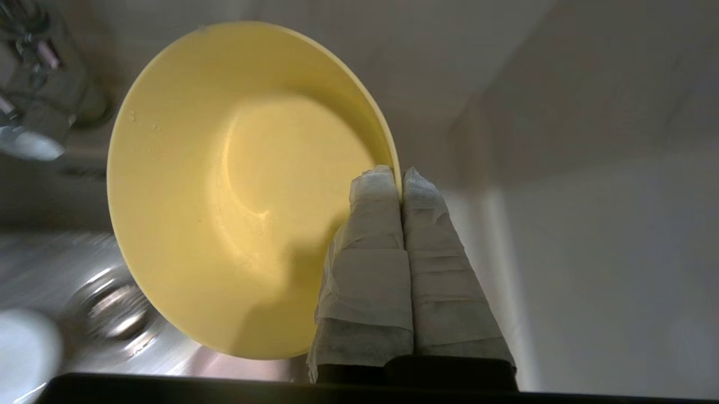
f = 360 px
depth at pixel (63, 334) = 44.5 centimeters
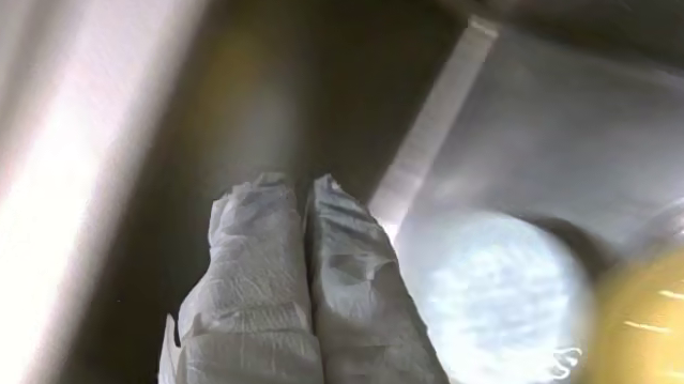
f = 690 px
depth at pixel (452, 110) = 52.7 centimeters
